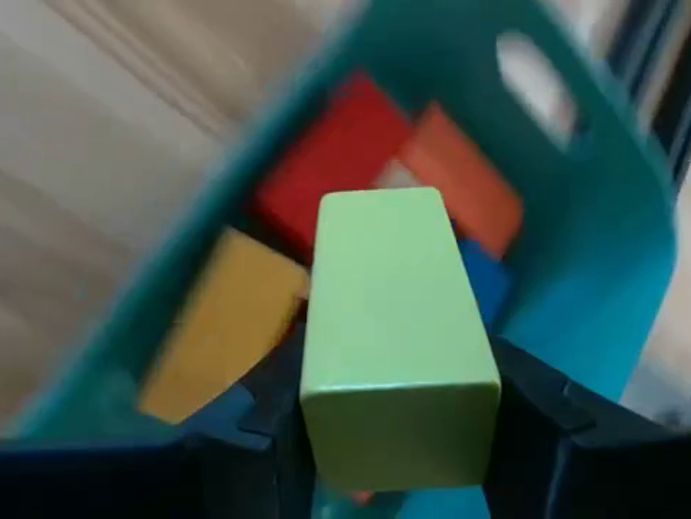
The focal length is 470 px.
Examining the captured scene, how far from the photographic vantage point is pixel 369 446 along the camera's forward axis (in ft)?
0.25

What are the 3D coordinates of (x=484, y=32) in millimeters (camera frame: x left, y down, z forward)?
(-47, -76, 157)

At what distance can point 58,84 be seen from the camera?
157 mm

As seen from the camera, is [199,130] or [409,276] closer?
[409,276]

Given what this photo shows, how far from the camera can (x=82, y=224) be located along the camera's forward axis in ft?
0.53

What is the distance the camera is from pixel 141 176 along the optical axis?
0.554 feet

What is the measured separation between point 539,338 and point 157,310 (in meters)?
0.15

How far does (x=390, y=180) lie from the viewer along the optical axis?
175 mm

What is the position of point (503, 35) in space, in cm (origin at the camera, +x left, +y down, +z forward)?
(-5.3, -7.5, 15.5)

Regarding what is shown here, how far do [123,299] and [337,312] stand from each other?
0.374ft

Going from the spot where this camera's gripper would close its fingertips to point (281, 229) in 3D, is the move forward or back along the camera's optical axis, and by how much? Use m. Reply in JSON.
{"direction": "forward", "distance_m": 0.053}

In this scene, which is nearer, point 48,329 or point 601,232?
point 48,329

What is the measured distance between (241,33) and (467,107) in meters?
0.09

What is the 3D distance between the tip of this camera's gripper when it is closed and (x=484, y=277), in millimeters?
99

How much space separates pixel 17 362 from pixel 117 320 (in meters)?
0.03

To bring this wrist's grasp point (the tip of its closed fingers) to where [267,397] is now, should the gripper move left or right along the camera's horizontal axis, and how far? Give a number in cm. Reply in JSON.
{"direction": "left", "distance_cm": 2.3}

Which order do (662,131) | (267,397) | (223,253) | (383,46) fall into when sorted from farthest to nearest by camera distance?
(662,131), (383,46), (223,253), (267,397)

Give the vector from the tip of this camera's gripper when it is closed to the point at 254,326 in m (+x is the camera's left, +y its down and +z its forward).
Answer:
(0.041, 0.003, 0.042)

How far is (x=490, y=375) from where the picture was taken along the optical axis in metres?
0.07

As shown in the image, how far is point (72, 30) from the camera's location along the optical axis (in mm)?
159

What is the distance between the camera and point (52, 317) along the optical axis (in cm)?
15.7

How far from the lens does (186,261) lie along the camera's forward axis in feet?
0.57

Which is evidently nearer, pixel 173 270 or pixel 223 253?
pixel 223 253

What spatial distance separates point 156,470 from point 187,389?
114 mm

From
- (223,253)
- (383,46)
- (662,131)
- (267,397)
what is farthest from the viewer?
(662,131)

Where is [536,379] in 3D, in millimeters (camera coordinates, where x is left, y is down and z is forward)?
(-31, 19, 75)

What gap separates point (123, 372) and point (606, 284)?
18.6 centimetres
